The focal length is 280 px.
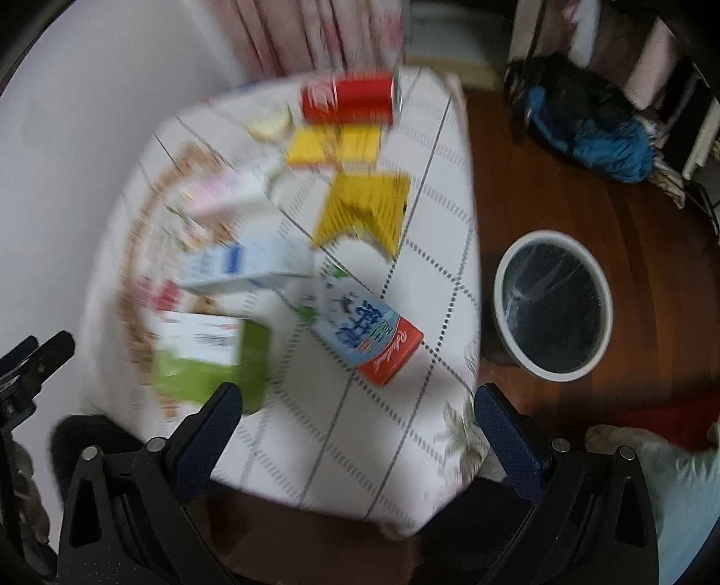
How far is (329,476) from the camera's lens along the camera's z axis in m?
0.194

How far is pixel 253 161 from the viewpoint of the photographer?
0.952 feet

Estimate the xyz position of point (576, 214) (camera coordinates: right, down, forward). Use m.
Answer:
(0.687, -0.287, 0.638)

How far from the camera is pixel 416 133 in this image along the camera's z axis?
26.5cm

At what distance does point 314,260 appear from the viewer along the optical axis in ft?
0.795

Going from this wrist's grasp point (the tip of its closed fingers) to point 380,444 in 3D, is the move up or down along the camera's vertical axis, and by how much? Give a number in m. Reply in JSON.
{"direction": "down", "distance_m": 0.071}

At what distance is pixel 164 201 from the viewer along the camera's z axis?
305 millimetres

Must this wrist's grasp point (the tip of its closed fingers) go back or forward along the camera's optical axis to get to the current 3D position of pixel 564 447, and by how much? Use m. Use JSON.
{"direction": "back", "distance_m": 0.069}

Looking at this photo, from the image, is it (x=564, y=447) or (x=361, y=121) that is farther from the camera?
(x=361, y=121)

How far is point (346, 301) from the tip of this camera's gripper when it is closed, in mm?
77

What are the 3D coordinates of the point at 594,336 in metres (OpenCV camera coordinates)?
(0.401, 0.053, 0.341)

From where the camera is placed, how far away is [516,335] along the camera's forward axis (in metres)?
0.567

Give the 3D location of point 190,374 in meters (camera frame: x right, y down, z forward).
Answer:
(-0.124, 0.051, 0.173)

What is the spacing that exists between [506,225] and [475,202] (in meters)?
0.108

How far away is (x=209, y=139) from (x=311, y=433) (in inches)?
16.61

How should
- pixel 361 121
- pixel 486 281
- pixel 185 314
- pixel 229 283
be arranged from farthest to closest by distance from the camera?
pixel 486 281 > pixel 361 121 > pixel 229 283 > pixel 185 314

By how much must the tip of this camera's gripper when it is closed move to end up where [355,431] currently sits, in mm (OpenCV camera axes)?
(-3, 62, 72)

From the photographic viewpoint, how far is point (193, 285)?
0.729 ft

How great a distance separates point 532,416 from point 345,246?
618 mm

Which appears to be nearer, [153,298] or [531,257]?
[153,298]

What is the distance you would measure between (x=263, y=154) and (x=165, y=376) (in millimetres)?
271

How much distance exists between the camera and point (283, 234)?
25.5 cm

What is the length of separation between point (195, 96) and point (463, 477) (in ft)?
4.157

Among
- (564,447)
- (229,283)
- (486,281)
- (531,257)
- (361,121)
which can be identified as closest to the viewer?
(564,447)

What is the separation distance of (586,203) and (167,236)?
1.093 m

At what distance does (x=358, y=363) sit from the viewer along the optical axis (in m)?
0.186

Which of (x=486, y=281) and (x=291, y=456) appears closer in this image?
(x=291, y=456)
